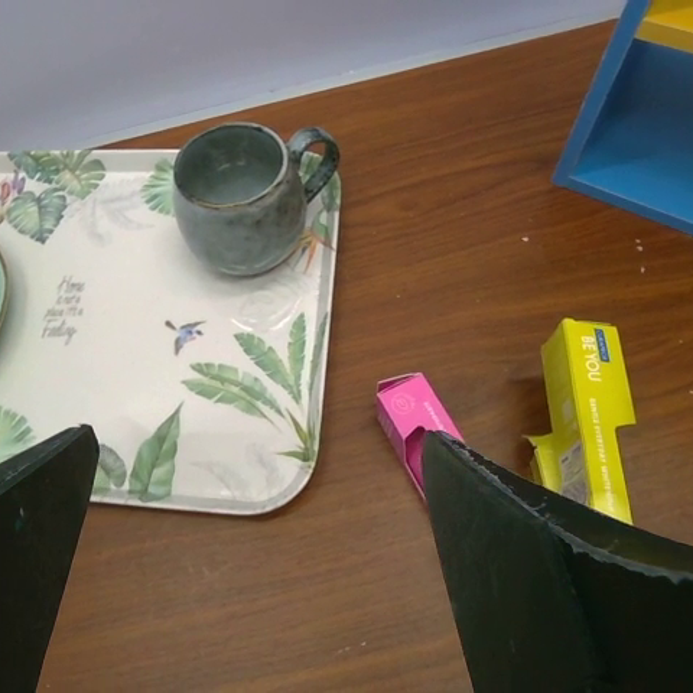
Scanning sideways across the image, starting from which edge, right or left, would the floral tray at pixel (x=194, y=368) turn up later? right
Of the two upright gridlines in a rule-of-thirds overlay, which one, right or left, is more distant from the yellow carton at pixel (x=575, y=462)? left
